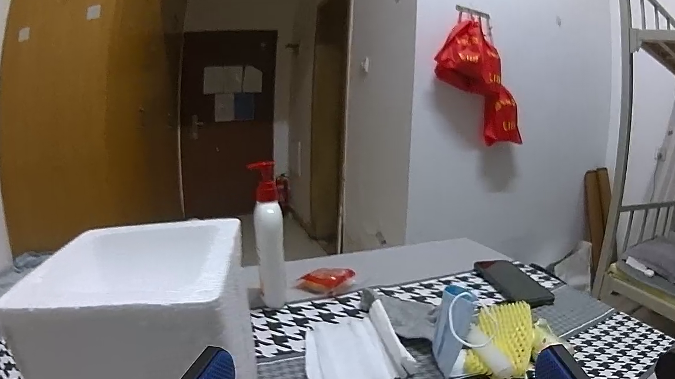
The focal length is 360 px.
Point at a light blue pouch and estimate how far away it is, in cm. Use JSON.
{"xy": [458, 304], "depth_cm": 34.6}
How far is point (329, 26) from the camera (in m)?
2.541
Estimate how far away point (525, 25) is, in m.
1.588
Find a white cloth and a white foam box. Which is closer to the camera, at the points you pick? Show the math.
White cloth: at (363, 351), depth ≈ 39.8 cm
White foam box: at (112, 319), depth ≈ 16.0 cm
Compare the depths: 16.0 < 39.8
Closer: white foam box
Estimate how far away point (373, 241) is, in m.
2.004
